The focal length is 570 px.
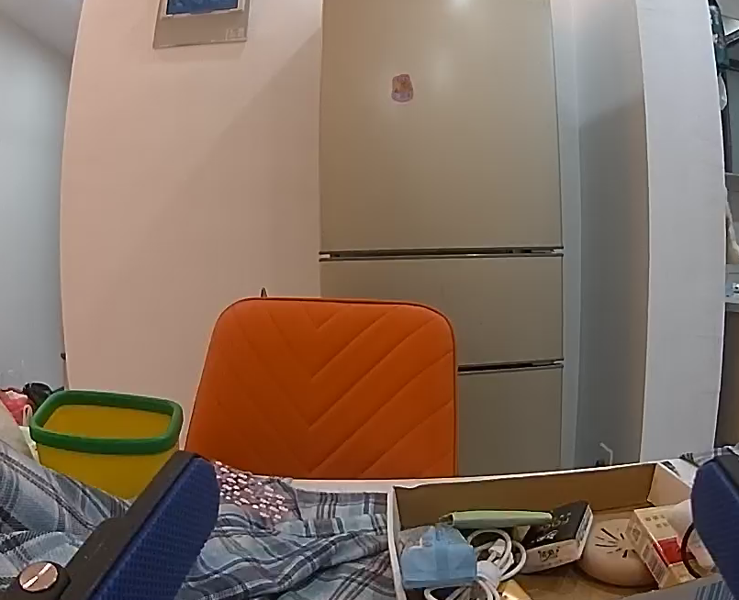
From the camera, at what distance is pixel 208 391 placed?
72.5 centimetres

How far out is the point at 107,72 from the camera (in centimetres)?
162.5

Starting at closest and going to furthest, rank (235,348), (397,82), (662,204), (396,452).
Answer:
(396,452) < (235,348) < (397,82) < (662,204)

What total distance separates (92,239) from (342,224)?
39.01 inches

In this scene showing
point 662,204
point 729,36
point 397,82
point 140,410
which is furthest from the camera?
point 729,36

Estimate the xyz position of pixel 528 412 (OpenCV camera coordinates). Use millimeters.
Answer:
(344, 249, 1187)

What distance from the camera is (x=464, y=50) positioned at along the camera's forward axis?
1131 millimetres

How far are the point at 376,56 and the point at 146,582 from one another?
1192 mm

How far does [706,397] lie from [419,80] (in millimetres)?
1069

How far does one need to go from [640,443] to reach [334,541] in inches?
44.94

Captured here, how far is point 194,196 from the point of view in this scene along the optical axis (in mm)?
1656

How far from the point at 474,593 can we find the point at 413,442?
312 millimetres

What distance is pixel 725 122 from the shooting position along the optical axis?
161.4 cm

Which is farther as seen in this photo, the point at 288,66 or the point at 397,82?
the point at 288,66

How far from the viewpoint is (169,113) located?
163.5 centimetres

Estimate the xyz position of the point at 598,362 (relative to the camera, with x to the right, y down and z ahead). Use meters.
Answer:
(0.668, 0.188, 1.559)

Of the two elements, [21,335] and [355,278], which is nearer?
[355,278]

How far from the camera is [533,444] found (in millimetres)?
1192

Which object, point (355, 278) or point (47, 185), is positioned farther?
point (47, 185)

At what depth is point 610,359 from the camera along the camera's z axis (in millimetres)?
1481

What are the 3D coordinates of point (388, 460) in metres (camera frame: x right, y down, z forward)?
(0.019, 0.177, 0.610)

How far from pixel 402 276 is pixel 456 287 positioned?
0.115 m

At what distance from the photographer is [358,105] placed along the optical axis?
3.743 feet
